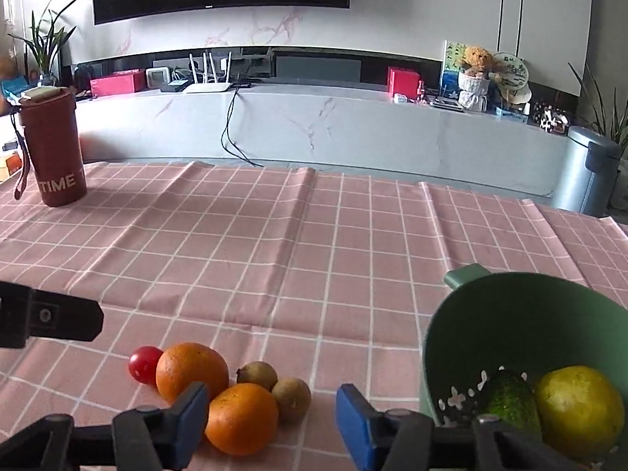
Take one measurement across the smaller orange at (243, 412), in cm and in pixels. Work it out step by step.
Actual span ≈ 4.3 cm
Opposite edges: (236, 456), (249, 383)
Span in pixels = √((249 − 236)² + (456 − 383)²) = 74 px
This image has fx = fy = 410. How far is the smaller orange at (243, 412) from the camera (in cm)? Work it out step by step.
Distance from the camera = focal length × actual span / span in pixels = 410 × 4.3 / 74 = 23.8 cm
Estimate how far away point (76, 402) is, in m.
0.262
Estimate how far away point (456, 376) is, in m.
0.253
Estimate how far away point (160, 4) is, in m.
1.490
